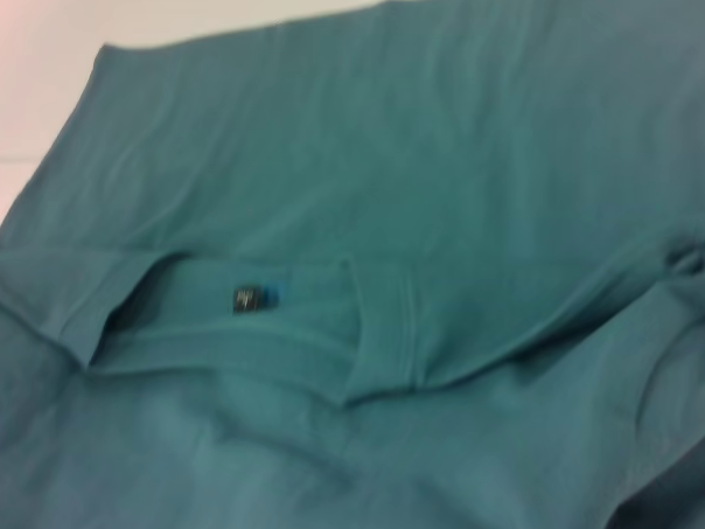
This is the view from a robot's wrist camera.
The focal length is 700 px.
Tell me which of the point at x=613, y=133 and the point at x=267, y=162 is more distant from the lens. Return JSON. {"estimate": "point at x=267, y=162"}
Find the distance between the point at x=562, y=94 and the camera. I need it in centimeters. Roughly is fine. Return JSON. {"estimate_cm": 39}
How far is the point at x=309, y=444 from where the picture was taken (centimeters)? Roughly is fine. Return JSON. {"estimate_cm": 32}
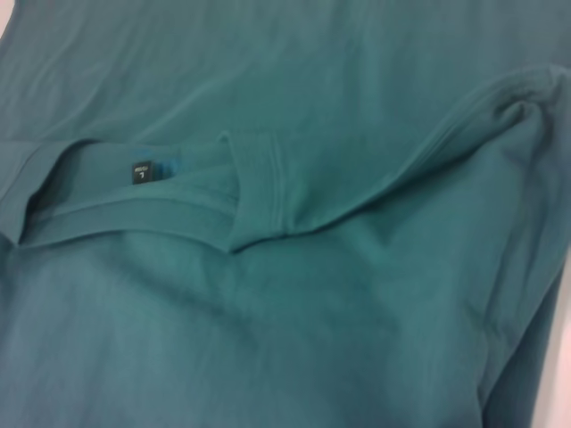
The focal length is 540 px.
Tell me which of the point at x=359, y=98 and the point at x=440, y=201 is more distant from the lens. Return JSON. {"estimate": "point at x=359, y=98"}
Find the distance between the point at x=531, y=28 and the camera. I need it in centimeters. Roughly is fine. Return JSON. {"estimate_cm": 30}
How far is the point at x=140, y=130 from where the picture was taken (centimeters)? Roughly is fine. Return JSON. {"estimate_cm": 38}
